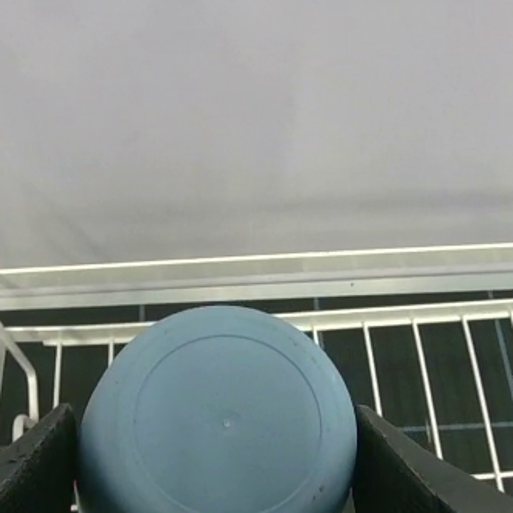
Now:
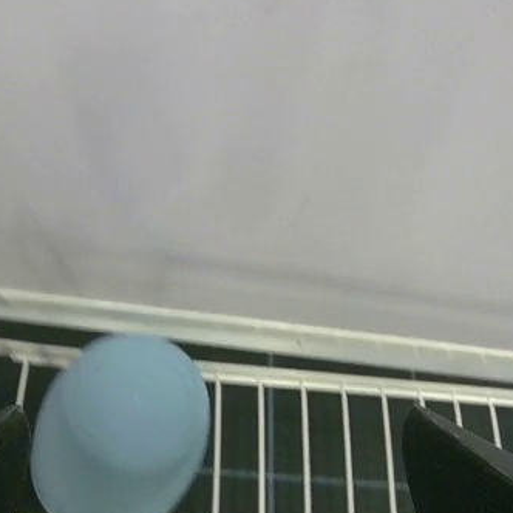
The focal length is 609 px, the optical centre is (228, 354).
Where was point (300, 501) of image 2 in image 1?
hidden
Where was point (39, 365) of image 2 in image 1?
[73, 345]
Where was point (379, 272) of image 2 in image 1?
[423, 173]
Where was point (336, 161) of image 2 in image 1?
[320, 37]
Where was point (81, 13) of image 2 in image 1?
out of view
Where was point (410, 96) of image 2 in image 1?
out of view
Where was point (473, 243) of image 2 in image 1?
out of view
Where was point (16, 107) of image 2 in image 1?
out of view
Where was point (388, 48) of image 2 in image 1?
out of view
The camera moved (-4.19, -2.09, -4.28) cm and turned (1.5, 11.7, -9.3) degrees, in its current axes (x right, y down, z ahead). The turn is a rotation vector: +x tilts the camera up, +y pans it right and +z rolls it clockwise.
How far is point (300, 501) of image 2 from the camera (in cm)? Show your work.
Match in image 1: hidden, so can't triangulate
Estimated depth ≈ 37.5 cm
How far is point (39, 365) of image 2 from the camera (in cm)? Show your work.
Match in image 1: (73, 345)
Lens distortion: small
Corrected for the turn = (73, 345) rotated by (-1.5, -11.7, 9.3) degrees = (-65, 323)
Disparity in x = -65 - 39 = -104 px
Pixels from centre = -65 - 228 = -293 px
Depth = (focal length * move right - pixels from centre * move ahead) / disparity = (609 * (-4.19) - (-293) * (-4.28)) / (-104) = (-2551.71 - 1254.04) / (-104) = -3805.75 / (-104) = 36.6 cm
